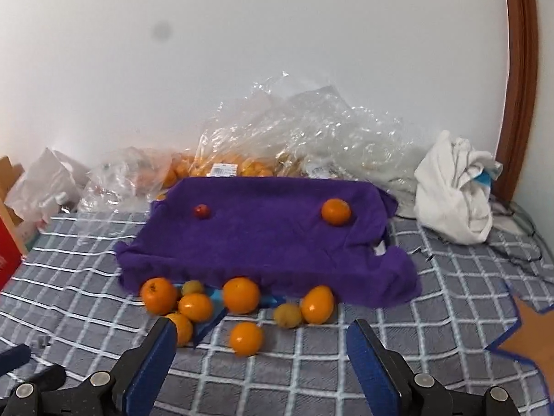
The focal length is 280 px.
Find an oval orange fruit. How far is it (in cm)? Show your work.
Position in the image: (318, 304)
Endpoints: (310, 290), (326, 321)
Size in the image = √((326 - 310)² + (321 - 290)²) = 35 px
Physical size ≈ 3.5 cm
Depth = focal length · physical size / size in the image = 280 · 3.5 / 35 = 28.0 cm
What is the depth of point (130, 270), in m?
0.321
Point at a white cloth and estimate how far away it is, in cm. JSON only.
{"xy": [453, 205], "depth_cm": 32.1}
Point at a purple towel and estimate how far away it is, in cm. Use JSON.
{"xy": [265, 232], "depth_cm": 39.7}
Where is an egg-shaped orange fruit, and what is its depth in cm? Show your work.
Position in the image: (336, 211)
Endpoints: (321, 209), (351, 215)
Size in the image = √((351 - 321)² + (215 - 209)²) = 31 px
Physical size ≈ 4.3 cm
Depth = focal length · physical size / size in the image = 280 · 4.3 / 31 = 38.8 cm
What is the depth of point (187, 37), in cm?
43.9
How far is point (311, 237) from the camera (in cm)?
37.9
